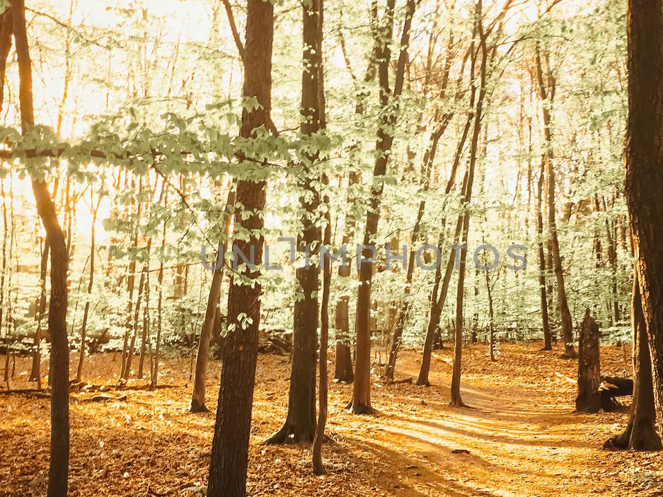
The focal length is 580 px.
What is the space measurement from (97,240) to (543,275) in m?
20.0

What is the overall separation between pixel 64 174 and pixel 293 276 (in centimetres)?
766

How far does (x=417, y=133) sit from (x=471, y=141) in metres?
2.28

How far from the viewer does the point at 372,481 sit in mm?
9168

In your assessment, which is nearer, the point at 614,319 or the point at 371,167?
the point at 371,167

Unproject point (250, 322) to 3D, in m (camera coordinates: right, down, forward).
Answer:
(-0.91, 0.85, 6.59)

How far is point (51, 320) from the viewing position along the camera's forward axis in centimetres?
718

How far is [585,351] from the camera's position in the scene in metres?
14.1

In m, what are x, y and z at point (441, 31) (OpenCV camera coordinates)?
(3.40, -6.62, 17.52)

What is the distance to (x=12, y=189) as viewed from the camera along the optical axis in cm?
1776

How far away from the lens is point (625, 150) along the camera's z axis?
4798 mm

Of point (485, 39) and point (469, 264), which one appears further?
point (469, 264)

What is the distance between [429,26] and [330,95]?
3.99m

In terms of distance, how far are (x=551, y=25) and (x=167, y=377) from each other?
57.2ft

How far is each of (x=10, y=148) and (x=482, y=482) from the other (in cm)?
823

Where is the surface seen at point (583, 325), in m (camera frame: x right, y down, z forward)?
(6.44, 1.97, 14.37)

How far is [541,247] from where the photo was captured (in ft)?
93.9

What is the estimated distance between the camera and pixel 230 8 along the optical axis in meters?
9.74

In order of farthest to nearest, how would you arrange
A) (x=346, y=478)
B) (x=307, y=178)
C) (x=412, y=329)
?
1. (x=412, y=329)
2. (x=346, y=478)
3. (x=307, y=178)

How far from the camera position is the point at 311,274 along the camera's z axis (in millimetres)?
10725

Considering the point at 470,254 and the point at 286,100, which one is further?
the point at 470,254

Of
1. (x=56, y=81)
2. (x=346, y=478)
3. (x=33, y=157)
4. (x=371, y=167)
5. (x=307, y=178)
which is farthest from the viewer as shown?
(x=56, y=81)

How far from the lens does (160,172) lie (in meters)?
3.78
